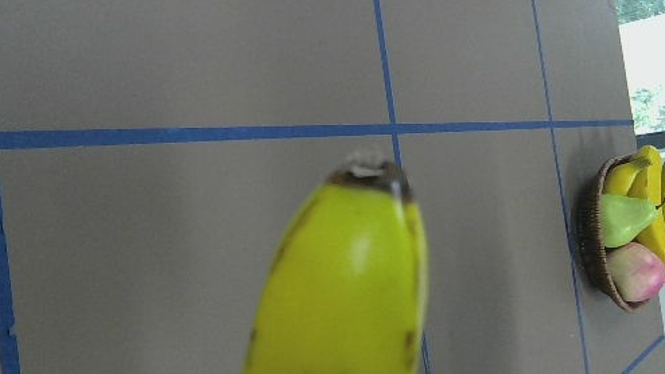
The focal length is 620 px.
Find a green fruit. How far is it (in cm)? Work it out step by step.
Location: (623, 215)
Edges: (629, 197), (629, 241)
Size in the image = 241 − 197 = 44 px
Real size ≈ 6.2 cm
Depth = focal length × real size / size in the image = 620 × 6.2 / 44 = 87.4 cm
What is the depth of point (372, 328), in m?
0.128
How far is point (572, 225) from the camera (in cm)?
89.7
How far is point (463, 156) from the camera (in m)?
0.698
